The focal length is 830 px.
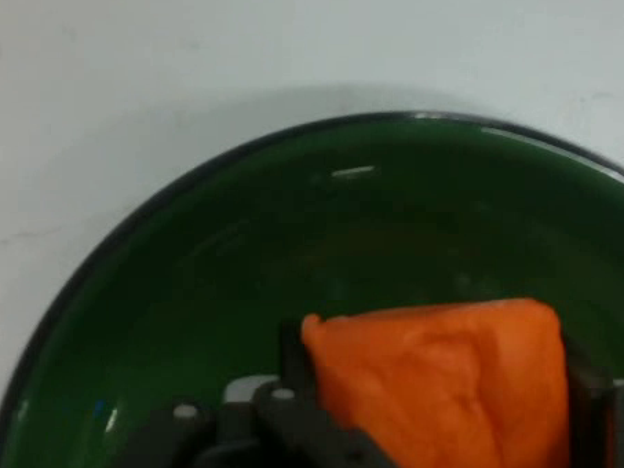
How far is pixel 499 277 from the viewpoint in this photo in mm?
264

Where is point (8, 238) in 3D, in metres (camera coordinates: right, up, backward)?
(-0.097, -0.002, -0.264)

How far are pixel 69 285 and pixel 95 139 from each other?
50mm

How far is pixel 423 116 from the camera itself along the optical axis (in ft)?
0.839

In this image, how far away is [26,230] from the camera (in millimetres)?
265

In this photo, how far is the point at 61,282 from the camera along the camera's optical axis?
26.3 cm

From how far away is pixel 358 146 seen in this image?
255 millimetres

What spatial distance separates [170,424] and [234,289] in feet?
0.439

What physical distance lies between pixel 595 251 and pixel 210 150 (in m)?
0.125

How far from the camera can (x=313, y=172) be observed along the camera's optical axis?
25.5cm

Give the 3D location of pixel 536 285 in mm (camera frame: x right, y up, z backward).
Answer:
(70, -16, -264)

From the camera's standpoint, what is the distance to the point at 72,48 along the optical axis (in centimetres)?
27.4

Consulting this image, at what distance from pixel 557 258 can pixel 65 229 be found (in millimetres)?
156

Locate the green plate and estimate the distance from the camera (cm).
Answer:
(227, 280), 26.0 cm

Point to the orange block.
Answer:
(444, 388)

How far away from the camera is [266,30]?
0.907ft
